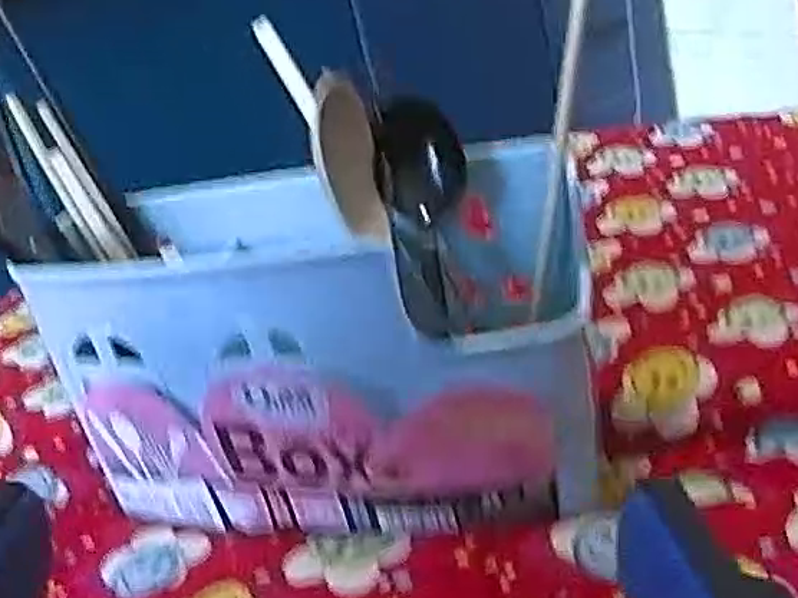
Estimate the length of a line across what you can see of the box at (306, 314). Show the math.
Actual size ≈ 12.7 cm
Opposite edges: (288, 173), (335, 531)
Size in pixels = √((335 - 288)² + (531 - 173)²) = 361 px
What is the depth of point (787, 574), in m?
0.218
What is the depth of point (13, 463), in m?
0.398
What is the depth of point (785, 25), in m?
1.396
